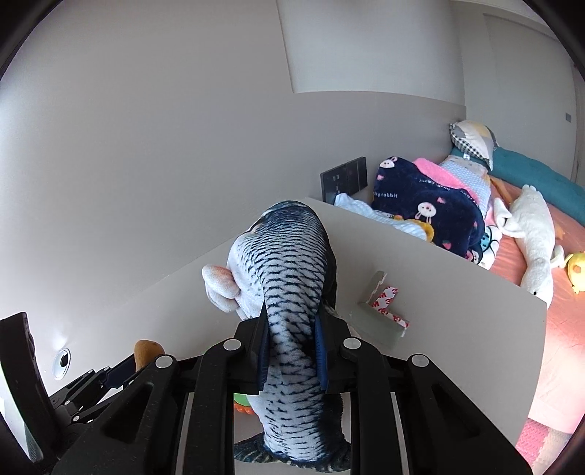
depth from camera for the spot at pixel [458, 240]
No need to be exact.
About 37 cm.
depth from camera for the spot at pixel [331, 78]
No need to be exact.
About 37 cm.
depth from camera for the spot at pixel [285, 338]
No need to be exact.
About 10 cm.
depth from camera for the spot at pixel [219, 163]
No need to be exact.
About 31 cm.
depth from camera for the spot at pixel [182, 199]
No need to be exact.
About 30 cm.
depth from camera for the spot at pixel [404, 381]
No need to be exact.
About 6 cm.
